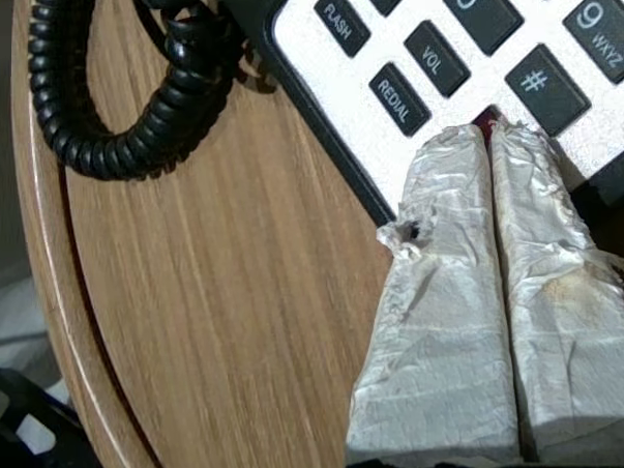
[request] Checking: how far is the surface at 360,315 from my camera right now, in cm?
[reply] 19.5 cm.
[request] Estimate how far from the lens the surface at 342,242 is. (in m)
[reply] 0.195 m.
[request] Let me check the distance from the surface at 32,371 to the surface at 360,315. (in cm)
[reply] 50.7 cm.
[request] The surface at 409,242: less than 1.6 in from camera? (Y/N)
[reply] N.
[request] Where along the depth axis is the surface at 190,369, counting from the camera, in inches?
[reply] 9.4 in.
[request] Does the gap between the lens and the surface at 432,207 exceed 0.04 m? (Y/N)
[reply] Y.
